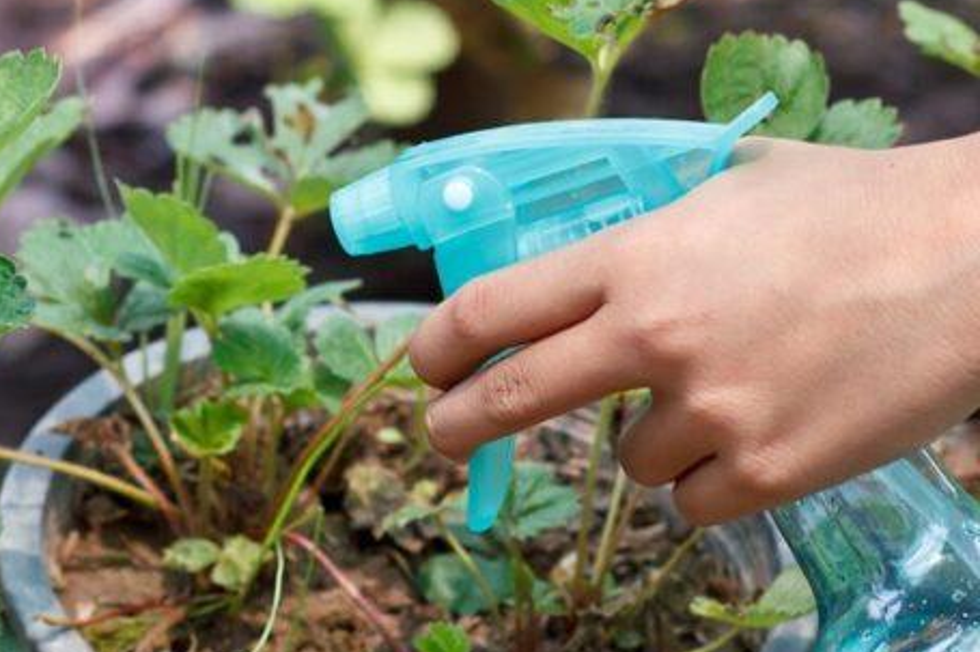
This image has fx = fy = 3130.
I'd like to know the width of the spray nozzle at (524,209). Report lengths in mm. Format: JSON
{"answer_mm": 108}

What's the depth of the spray nozzle at (524,209) in this frame? Report lengths in mm. Format: JSON
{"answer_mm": 759}

